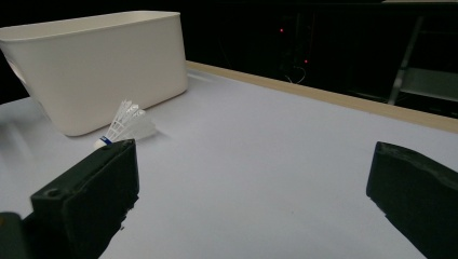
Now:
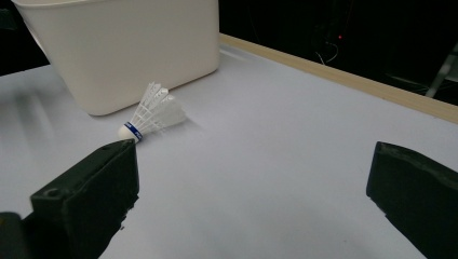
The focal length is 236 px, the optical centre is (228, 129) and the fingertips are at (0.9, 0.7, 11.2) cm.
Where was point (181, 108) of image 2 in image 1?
[151, 121]
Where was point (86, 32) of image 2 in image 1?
[64, 61]
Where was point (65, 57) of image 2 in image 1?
[44, 83]
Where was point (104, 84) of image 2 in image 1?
[80, 106]
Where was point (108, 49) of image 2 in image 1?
[83, 74]
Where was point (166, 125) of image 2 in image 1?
[139, 138]
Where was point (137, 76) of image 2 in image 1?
[111, 97]
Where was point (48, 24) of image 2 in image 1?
[28, 55]
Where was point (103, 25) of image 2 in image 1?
[78, 54]
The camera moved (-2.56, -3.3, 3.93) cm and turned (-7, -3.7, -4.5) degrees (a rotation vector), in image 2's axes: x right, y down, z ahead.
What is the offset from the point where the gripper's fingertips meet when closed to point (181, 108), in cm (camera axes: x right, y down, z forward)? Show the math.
Match in image 1: (151, 121)
Lens distortion: small
Without the rotation = (151, 121) rotated by (7, 3.7, 4.5) degrees = (169, 87)
Shift in y = 87 − 108 = -21 px
Pixels from centre = 87 − 129 = -42 px
Depth = (focal length × move down − pixels from centre × move ahead) ÷ shift = (236 × (-3.3) − (-42) × 3.93) ÷ (-21) = (-778.8 − (-165.06)) ÷ (-21) = -613.74 ÷ (-21) = 29.2 cm
Right of the camera = (x − centre x) × depth ÷ focal length = (181 − 228) × 29.2 ÷ 236 = -5.8 cm
Down from the camera = (y − centre y) × depth ÷ focal length = (108 − 129) × 29.2 ÷ 236 = -2.6 cm
Offset = (right, down, depth) − fingertips = (-5.8, -2.6, 29.2) − (0.9, 0.7, 11.2) = (-6.7, -3.3, 18.0) cm
Between the fingers? no
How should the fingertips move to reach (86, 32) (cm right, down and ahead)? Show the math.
Match in image 1: (64, 61)
Lens distortion: small, but there's too little parallax to triangulate reliably
Depth by eye ≈ 26.4 cm
Right of the camera = (x − centre x) × depth ÷ focal length = (86 − 228) × 26.4 ÷ 236 = -15.9 cm
Down from the camera = (y − centre y) × depth ÷ focal length = (32 − 129) × 26.4 ÷ 236 = -10.9 cm
Offset = (right, down, depth) − fingertips = (-15.9, -10.9, 26.4) − (0.9, 0.7, 11.2) = (-16.8, -11.6, 15.2) cm
Between the fingers? no
